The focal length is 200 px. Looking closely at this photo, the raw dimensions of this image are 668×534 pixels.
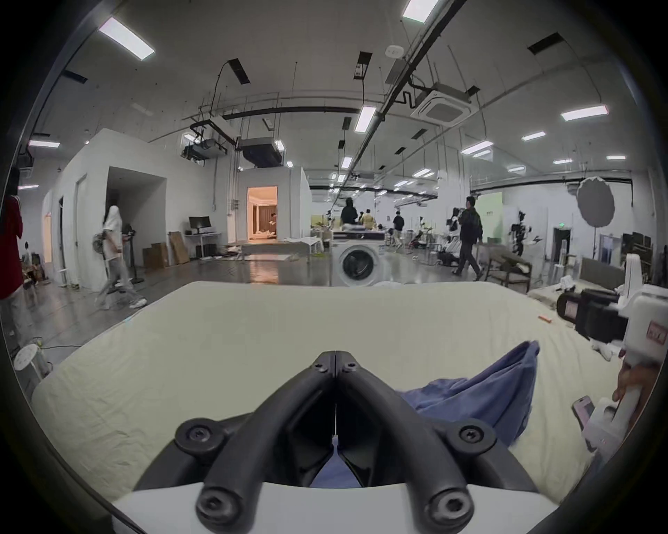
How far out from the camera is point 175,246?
4062 millimetres

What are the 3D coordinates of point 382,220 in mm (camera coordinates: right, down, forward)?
(2070, -2047, 8237)

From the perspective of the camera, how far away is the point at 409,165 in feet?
25.93

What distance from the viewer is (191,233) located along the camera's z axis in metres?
4.71

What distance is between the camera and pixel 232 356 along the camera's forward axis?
0.43m

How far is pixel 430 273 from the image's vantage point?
3846mm

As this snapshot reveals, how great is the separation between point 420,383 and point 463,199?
797.3cm

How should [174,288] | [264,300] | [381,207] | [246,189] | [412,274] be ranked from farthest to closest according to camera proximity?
[381,207] → [246,189] → [412,274] → [174,288] → [264,300]

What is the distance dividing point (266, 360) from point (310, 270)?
74.84 inches

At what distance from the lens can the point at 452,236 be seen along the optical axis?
14.942 feet

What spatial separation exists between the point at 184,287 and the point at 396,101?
182.05 inches

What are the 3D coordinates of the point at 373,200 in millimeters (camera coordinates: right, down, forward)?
(1724, -2936, 8211)

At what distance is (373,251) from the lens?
2.14 metres

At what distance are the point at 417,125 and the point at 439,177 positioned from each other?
231.2cm

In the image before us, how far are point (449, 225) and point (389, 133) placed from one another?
17.273 feet

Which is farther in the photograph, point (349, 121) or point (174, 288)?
point (349, 121)

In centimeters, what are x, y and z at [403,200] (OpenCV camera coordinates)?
(309.8, -298.2, 815.6)

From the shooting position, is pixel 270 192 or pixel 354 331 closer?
pixel 354 331

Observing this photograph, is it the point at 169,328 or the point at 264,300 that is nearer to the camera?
the point at 169,328

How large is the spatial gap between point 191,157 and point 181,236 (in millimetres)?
2683

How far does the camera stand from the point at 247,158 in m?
5.22

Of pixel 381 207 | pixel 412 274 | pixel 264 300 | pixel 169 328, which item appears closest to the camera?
pixel 169 328

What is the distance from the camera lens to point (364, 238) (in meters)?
2.11
